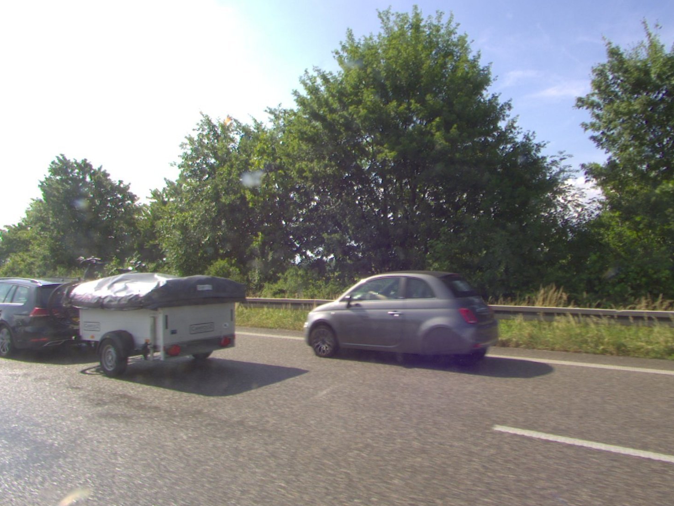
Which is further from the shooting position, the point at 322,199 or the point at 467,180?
the point at 322,199

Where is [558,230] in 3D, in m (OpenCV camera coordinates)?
(6.73, -0.65, 13.49)

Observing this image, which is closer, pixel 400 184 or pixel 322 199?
pixel 400 184

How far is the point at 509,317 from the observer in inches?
277

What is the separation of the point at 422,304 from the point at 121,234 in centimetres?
2750

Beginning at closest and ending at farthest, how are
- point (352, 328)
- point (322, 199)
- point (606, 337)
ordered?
point (352, 328), point (606, 337), point (322, 199)

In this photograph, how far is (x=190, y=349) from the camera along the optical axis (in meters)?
6.41

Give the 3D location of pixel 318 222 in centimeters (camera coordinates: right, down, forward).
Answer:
(-71, -119, 1853)

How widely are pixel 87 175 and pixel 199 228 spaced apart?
13.3m

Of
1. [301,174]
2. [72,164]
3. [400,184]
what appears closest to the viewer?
[301,174]

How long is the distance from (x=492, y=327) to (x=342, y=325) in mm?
2655

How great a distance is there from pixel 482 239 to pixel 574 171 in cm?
317

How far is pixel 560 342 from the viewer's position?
8.57 metres

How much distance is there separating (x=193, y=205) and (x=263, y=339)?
15.2 m

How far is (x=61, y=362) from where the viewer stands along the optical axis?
26.2 feet

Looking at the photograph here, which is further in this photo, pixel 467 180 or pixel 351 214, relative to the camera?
pixel 351 214

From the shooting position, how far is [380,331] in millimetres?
7411

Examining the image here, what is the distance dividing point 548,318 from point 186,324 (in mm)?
7187

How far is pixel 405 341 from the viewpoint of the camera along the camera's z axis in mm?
7171

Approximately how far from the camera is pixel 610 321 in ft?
28.4

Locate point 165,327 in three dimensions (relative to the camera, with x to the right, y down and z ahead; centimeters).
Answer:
(-240, 101, 648)

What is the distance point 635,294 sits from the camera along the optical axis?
10.7 m

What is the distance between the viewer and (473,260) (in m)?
15.7
